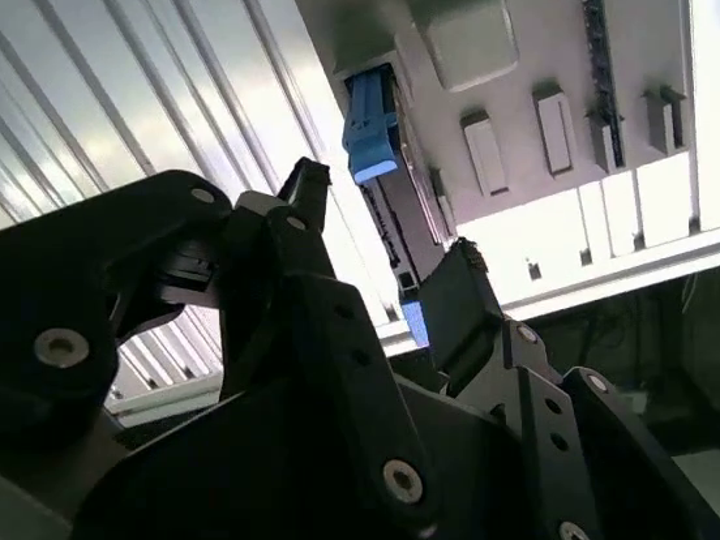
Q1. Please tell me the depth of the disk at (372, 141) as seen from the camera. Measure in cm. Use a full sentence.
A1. From the lens, the disk at (372, 141) is about 19.4 centimetres away.

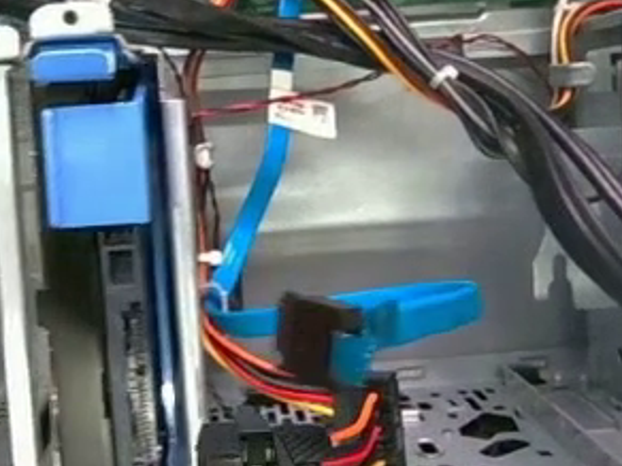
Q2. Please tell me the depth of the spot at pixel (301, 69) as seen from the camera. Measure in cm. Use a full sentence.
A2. From the lens, the spot at pixel (301, 69) is about 28.2 centimetres away.

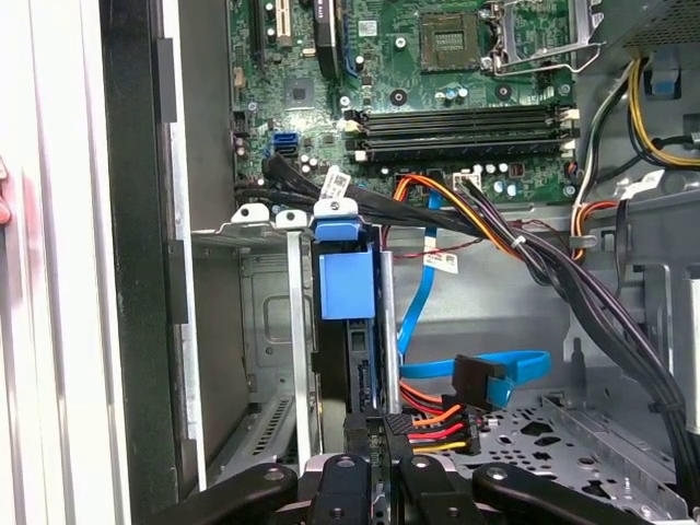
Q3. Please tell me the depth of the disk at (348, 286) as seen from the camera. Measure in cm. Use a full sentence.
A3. From the lens, the disk at (348, 286) is about 17.3 centimetres away.

